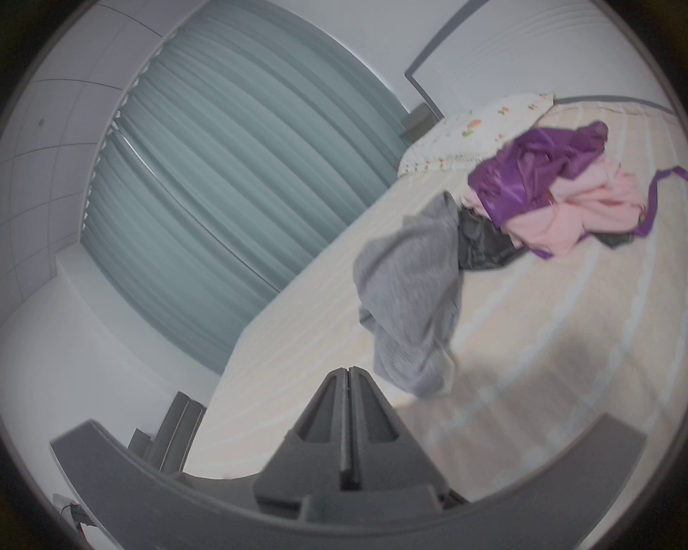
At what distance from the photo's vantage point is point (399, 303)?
0.203 m

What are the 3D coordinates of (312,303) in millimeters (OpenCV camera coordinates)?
(-103, 99, 624)

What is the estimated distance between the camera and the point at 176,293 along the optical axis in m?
1.422

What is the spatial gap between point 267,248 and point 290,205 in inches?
14.82

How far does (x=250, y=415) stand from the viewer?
39.5 cm

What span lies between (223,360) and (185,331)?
562 millimetres

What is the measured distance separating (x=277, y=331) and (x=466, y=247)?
68.0 centimetres

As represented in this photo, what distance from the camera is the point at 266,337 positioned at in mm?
762

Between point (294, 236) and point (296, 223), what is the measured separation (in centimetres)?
9.9

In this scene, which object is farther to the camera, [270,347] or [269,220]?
[269,220]

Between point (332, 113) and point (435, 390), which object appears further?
point (332, 113)

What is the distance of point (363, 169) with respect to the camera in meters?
1.212

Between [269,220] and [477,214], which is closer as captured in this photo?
[477,214]

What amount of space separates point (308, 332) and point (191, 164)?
1.536 meters

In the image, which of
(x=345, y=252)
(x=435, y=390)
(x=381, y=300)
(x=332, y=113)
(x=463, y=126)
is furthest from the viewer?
(x=332, y=113)

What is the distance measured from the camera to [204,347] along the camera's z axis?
5.766 feet

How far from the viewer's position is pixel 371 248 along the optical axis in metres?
0.249

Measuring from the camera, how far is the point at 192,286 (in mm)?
1425

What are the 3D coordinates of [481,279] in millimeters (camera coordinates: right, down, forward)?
(193, 7, 223)

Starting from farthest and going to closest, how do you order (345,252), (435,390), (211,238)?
1. (211,238)
2. (345,252)
3. (435,390)

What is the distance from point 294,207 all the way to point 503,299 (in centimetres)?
132.1

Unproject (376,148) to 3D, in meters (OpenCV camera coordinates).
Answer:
(0.241, -0.900, 1.162)

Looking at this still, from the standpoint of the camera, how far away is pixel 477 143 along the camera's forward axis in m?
0.357
